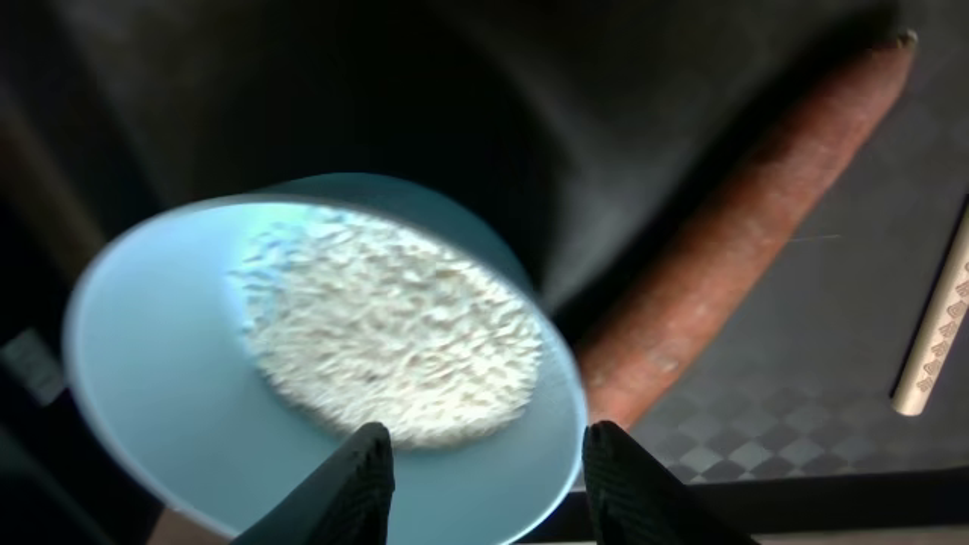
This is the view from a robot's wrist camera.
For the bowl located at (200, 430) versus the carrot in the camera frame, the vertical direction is down.
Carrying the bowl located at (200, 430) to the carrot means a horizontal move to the right in the frame.
